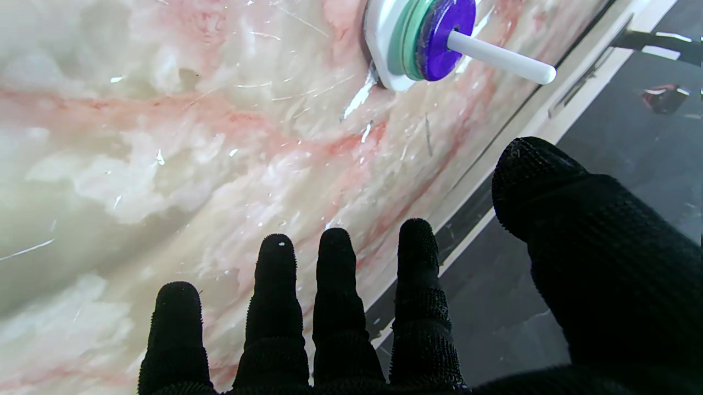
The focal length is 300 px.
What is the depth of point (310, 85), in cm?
17.8
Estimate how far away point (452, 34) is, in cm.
18.9
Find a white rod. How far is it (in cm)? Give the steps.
Location: (494, 55)
Edge pixels: (448, 37), (554, 78)
Span in the image = sqrt((554 - 448)^2 + (78 - 37)^2) = 114 px
True span ≈ 6.6 cm
Distance from the camera = focal length * true span / span in the image = 300 * 6.6 / 114 = 17.4 cm
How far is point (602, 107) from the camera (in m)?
0.548
